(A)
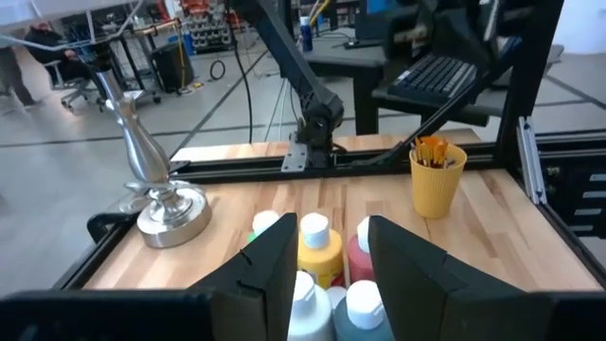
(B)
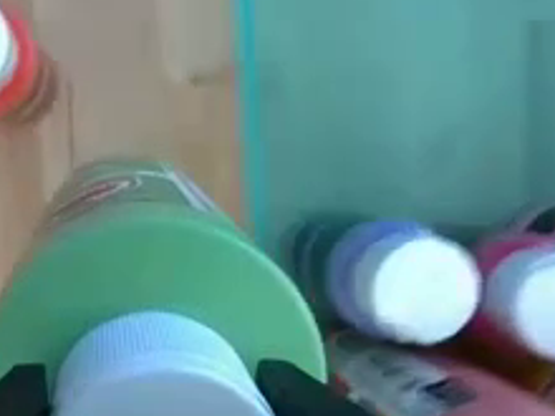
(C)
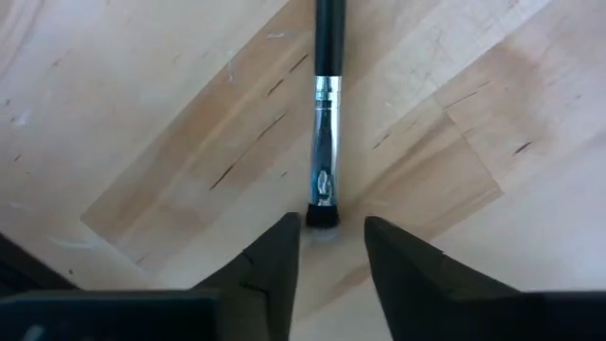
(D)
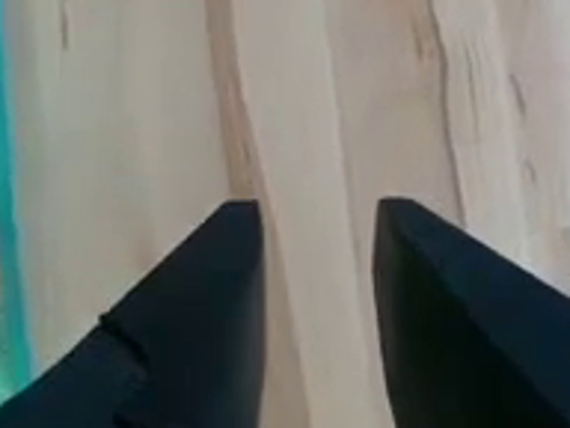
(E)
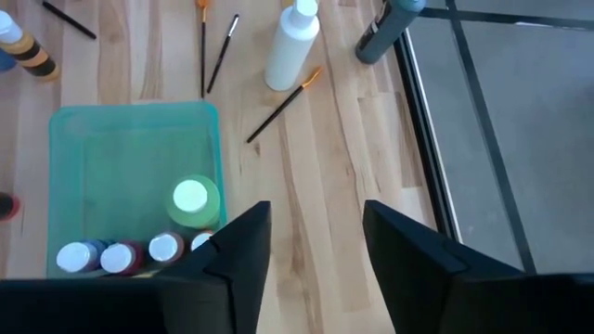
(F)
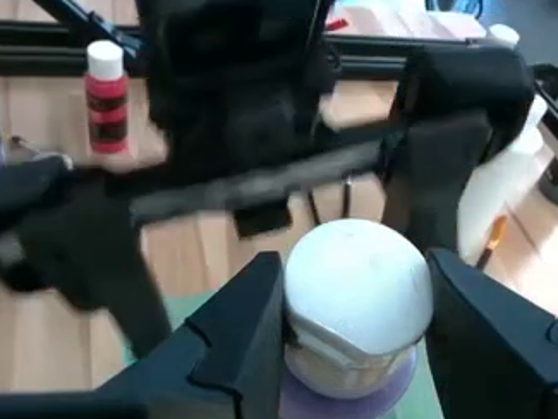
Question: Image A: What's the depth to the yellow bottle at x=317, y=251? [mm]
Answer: 296

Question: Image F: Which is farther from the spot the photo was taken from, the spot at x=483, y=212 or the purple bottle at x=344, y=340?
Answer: spot at x=483, y=212

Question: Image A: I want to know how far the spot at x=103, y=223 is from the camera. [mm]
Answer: 569

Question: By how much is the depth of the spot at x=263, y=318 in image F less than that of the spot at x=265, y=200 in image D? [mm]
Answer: 352

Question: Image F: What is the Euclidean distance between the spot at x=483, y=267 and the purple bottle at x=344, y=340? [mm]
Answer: 436

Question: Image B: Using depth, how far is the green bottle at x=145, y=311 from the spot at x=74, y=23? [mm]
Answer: 219

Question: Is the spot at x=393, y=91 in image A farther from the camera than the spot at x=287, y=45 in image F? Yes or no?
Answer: Yes

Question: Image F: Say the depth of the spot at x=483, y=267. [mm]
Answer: 491

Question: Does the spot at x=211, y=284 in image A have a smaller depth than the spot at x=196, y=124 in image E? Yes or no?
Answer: Yes

